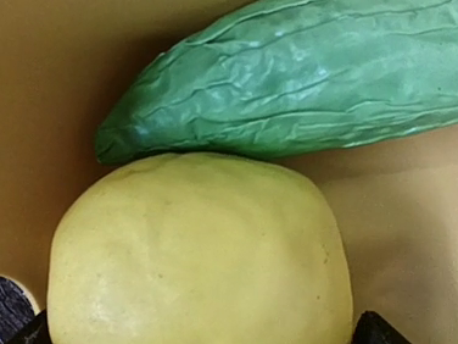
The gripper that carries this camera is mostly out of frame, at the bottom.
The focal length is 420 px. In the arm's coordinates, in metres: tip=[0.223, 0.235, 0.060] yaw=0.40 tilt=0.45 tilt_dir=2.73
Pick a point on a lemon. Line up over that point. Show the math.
Lemon: pixel (201, 295)
Spot straight below the gripper: (209, 337)
Offset right in the image ~ 0.005 m
Offset up in the image ~ 0.025 m
Image right, in the arm's axes = (cos(yaw), sin(yaw)) = (cos(0.40), sin(0.40)) = (0.921, 0.389)
Image up, in the arm's axes = (-sin(yaw), cos(yaw)) = (-0.389, 0.921)
Move = offset right * image right + offset up * image up = 0.005 * (0.921, 0.389) + 0.025 * (-0.389, 0.921) = (-0.005, 0.025) m
New position = tip + move = (0.223, 0.235) + (-0.005, 0.025) = (0.218, 0.260) m
Distance to move = sqrt((-0.005)**2 + 0.025**2) = 0.025 m
Lined up before moving (within 0.02 m)? 0.025 >= 0.02, so no
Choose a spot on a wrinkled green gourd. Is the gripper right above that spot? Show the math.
Wrinkled green gourd: pixel (436, 42)
Spot straight below the gripper: (209, 337)
Offset right in the image ~ 0.047 m
Offset up in the image ~ 0.070 m
Image right, in the arm's axes = (cos(yaw), sin(yaw)) = (cos(0.40), sin(0.40)) = (0.921, 0.389)
Image up, in the arm's axes = (-sin(yaw), cos(yaw)) = (-0.389, 0.921)
Move = offset right * image right + offset up * image up = 0.047 * (0.921, 0.389) + 0.070 * (-0.389, 0.921) = (0.016, 0.083) m
New position = tip + move = (0.223, 0.235) + (0.016, 0.083) = (0.239, 0.318) m
Distance to move = sqrt(0.016**2 + 0.083**2) = 0.085 m
Lined up (within 0.02 m)? 0.085 >= 0.02, so no
